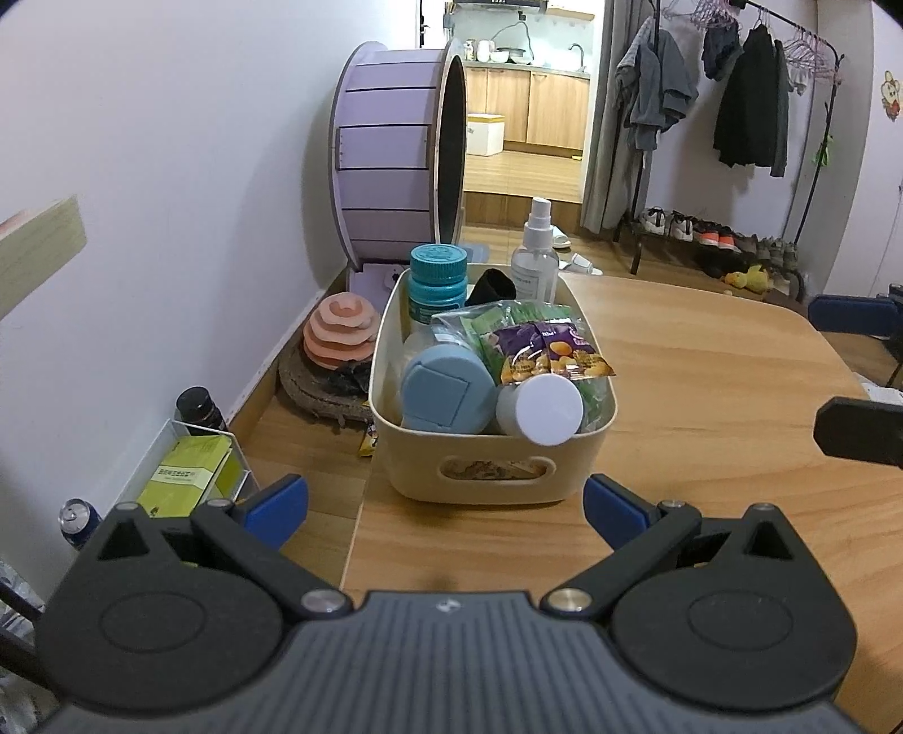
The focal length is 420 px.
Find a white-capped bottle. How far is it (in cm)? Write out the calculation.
Location: (544, 409)
Edge pixels: (539, 375), (539, 445)
Size in pixels = 445 - 375 = 70 px
Actual size ≈ 3.1 cm
Depth = focal length × actual size / size in pixels = 420 × 3.1 / 70 = 18.6 cm
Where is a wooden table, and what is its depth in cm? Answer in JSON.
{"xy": [705, 395], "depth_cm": 33.7}
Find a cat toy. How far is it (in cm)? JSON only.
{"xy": [341, 330], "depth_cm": 102.3}
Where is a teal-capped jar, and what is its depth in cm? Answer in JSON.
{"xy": [438, 283], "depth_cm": 31.1}
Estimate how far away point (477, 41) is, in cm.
273.4
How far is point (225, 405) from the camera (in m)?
0.876
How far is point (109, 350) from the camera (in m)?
0.503
